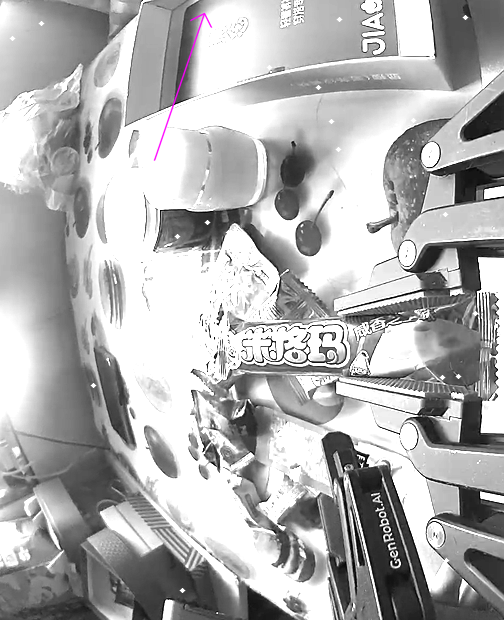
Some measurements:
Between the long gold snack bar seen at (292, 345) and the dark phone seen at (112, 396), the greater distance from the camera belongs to the dark phone.
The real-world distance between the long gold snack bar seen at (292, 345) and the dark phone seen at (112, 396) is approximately 43.5 cm.
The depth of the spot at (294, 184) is 18.3 cm.
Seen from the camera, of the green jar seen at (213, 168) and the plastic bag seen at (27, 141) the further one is the plastic bag.
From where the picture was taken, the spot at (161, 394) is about 35.7 cm away.
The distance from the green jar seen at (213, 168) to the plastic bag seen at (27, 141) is 40.3 cm.
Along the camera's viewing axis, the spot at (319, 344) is 12.0 cm out.
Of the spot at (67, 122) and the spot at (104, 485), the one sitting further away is the spot at (104, 485).
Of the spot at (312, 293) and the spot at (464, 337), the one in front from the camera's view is the spot at (464, 337).
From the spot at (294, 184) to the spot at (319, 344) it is 10.8 cm.
